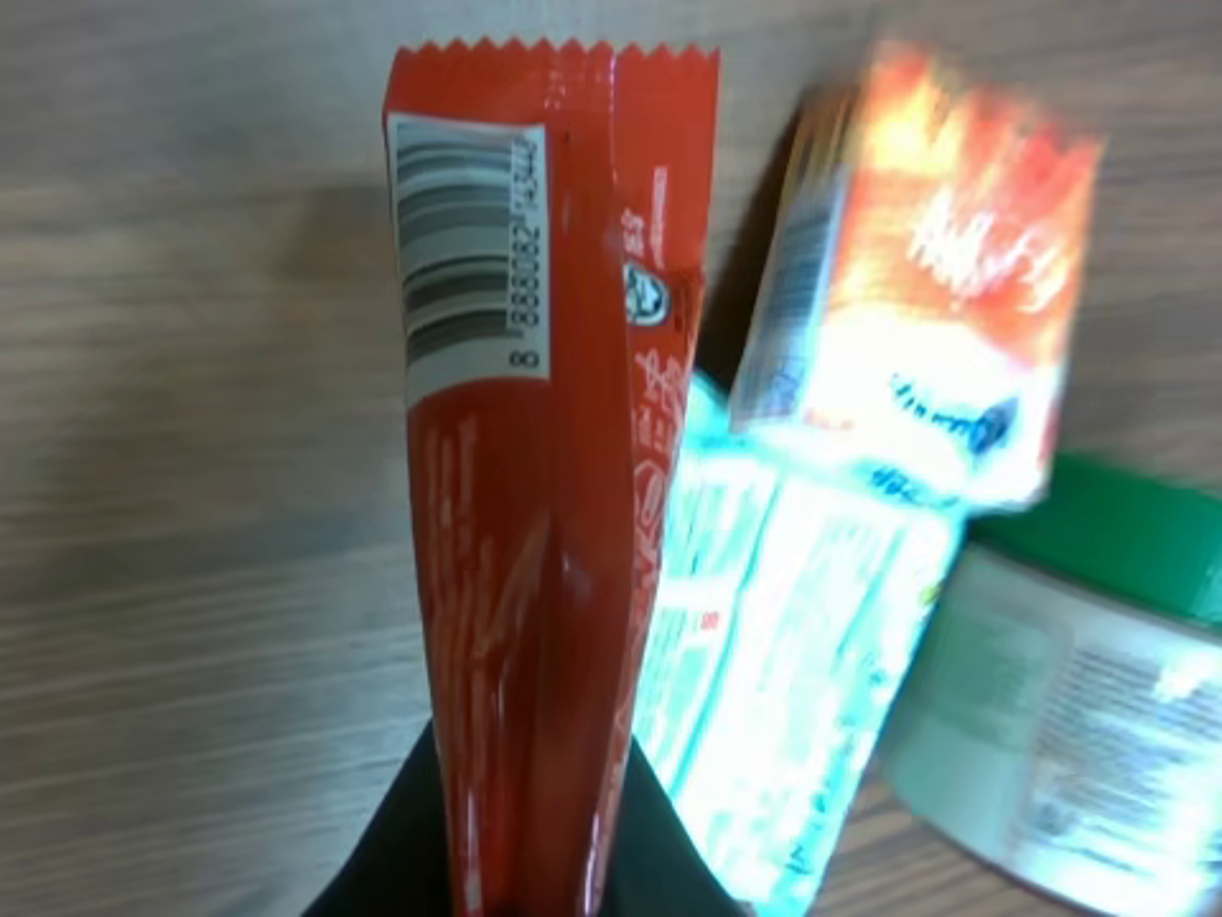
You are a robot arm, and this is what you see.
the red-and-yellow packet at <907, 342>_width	2.4in
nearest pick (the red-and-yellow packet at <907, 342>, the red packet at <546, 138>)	The red packet
